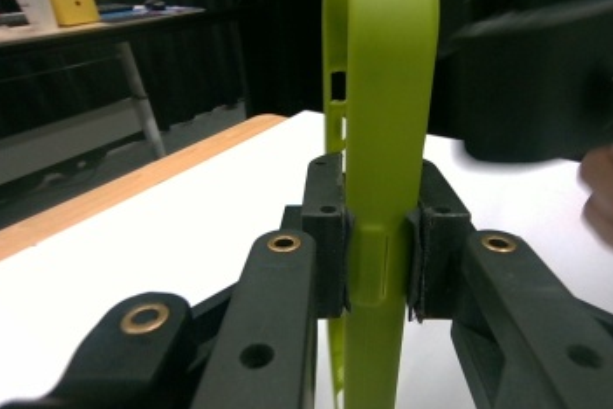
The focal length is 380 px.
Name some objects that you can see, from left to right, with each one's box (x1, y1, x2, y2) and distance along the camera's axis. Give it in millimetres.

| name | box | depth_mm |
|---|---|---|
| black plastic part | [300, 154, 349, 318] | 86 |
| black plastic part | [407, 161, 475, 322] | 85 |

